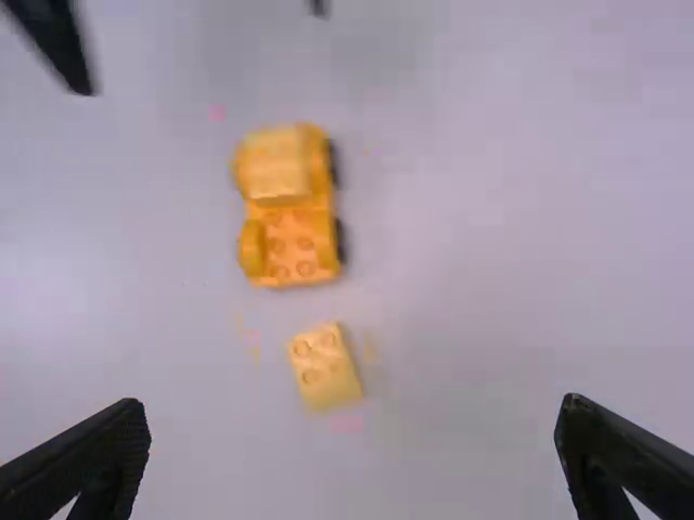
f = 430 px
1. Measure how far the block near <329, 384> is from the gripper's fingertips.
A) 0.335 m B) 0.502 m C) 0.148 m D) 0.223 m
C
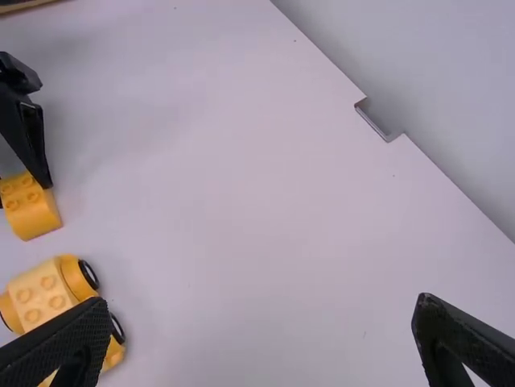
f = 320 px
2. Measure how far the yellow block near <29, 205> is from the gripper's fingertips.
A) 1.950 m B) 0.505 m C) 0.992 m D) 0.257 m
D
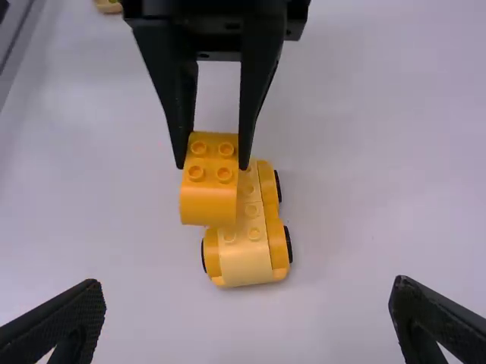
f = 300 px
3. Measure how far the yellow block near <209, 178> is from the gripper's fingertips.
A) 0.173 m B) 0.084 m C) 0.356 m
B
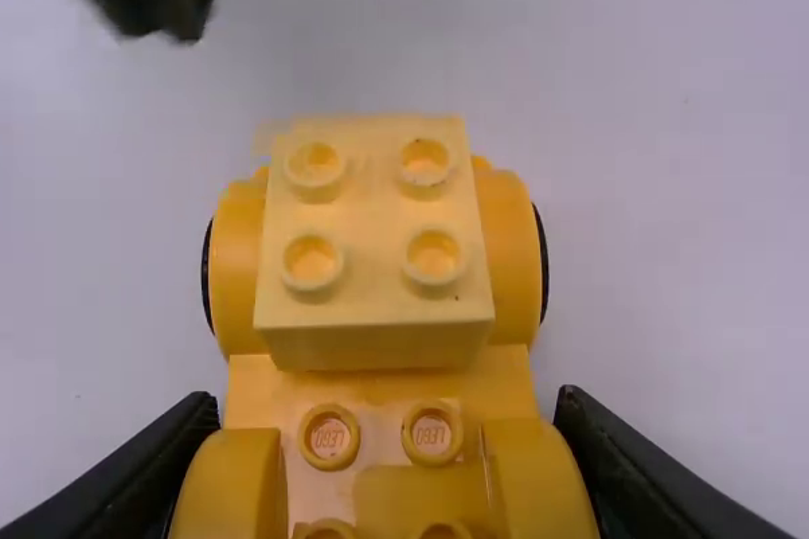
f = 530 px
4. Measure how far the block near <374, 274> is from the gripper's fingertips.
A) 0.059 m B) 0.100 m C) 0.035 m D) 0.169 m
C
